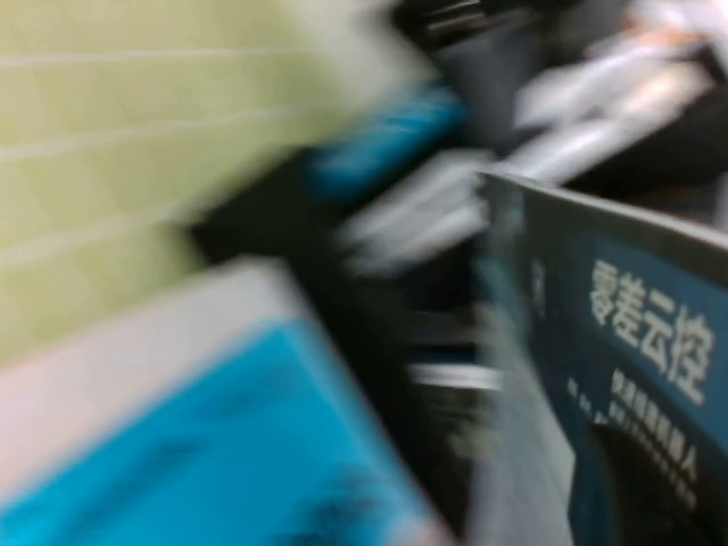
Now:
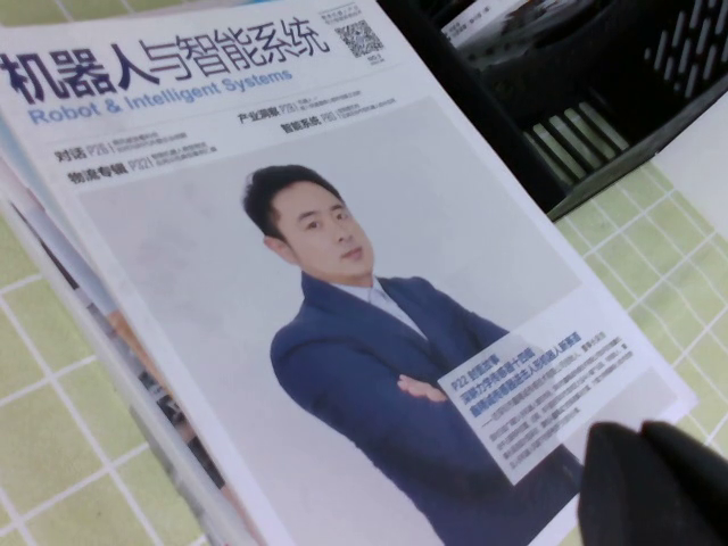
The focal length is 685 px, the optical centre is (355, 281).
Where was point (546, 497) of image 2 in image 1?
out of view
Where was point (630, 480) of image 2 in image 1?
on the gripper
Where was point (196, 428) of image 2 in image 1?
out of view
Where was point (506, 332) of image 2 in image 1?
out of view
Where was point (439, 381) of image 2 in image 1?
out of view
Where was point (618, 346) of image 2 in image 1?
out of view
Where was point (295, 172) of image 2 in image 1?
out of view
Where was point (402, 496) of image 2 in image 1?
out of view
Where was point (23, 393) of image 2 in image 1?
out of view
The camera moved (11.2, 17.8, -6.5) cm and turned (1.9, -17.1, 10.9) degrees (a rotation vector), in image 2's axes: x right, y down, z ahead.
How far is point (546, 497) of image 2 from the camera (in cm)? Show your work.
In image 1: out of view, so can't triangulate
Estimated depth ~ 27.2 cm
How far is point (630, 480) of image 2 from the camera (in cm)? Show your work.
In image 1: it moves with the camera, so can't triangulate
Estimated depth ~ 9.1 cm
